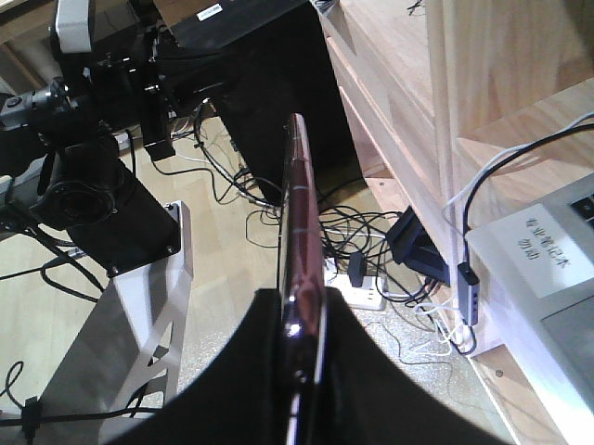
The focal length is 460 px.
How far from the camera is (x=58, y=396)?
1.466ft

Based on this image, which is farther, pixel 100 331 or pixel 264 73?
pixel 264 73

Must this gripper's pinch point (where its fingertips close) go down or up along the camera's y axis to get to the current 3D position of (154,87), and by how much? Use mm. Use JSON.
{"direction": "up", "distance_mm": 134}

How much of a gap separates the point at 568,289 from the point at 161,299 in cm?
37.6

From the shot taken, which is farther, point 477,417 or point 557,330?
point 477,417

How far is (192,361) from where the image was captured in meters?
1.313

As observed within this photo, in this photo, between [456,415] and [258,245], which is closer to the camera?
[456,415]

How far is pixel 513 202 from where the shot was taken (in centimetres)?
43.8

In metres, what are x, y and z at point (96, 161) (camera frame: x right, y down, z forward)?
(-0.177, -0.041, 0.406)

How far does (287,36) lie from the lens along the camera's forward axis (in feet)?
4.005

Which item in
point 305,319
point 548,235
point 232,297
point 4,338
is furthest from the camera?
point 4,338

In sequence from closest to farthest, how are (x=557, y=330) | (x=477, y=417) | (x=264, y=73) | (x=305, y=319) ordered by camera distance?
(x=305, y=319), (x=557, y=330), (x=477, y=417), (x=264, y=73)

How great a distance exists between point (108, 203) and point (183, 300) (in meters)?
0.155

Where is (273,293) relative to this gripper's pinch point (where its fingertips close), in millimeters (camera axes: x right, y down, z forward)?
(-6, -9, -10)

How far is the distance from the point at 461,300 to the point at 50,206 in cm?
53.1

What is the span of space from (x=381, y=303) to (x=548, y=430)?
1.537ft

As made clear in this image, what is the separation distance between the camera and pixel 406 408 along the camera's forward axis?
6.7 cm

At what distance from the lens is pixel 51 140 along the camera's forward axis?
399 mm

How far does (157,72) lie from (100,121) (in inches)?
2.62

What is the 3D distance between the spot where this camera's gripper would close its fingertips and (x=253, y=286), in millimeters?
1314

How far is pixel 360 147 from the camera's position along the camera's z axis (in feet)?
4.284

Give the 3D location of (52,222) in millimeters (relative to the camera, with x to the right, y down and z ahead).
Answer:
(-215, 12, 404)

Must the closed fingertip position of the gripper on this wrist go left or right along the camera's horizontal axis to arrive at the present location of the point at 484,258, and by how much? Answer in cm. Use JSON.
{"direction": "right", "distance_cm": 16.2}

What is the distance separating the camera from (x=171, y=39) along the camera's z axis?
45.5cm

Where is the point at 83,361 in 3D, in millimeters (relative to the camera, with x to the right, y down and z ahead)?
(-227, 162, 487)

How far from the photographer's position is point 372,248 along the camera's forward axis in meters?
1.347

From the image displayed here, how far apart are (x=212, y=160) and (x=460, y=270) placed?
1.377 m
